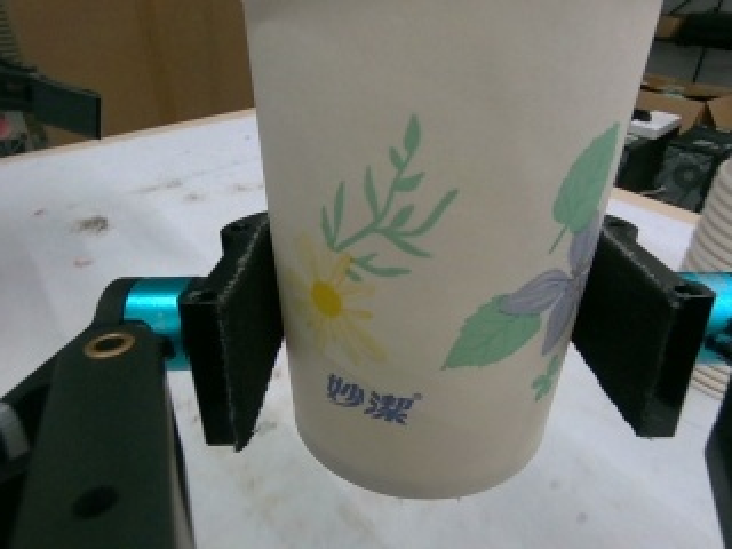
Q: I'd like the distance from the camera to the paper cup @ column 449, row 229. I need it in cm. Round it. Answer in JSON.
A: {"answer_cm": 6}
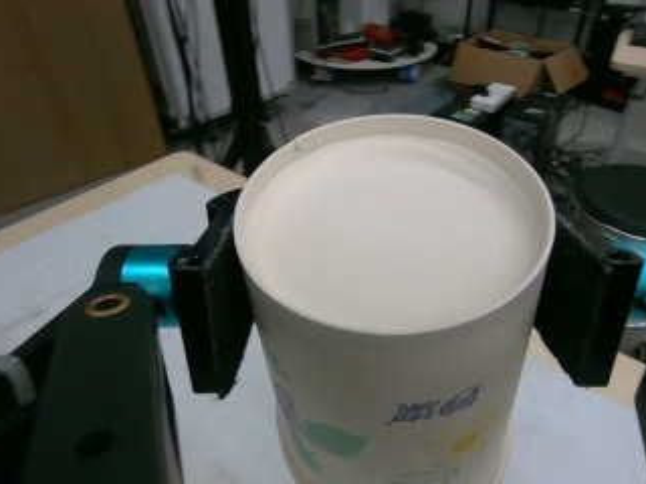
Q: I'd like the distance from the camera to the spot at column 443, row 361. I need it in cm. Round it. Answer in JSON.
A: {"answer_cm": 7}
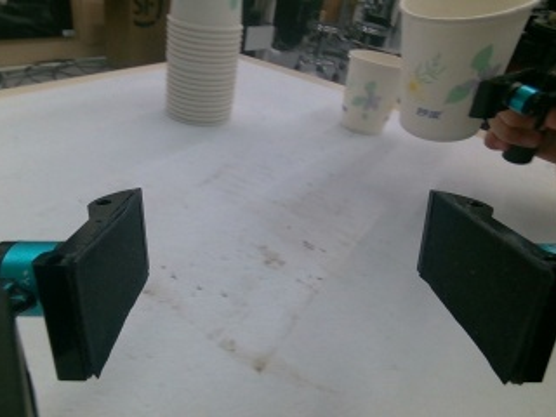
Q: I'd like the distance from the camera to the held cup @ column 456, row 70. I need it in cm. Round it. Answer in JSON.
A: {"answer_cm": 22}
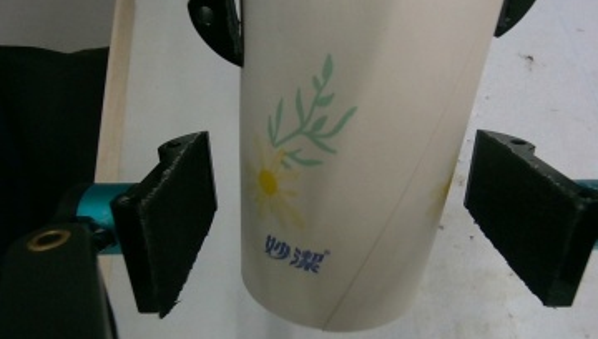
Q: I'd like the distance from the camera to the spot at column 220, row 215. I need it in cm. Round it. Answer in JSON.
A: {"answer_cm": 18}
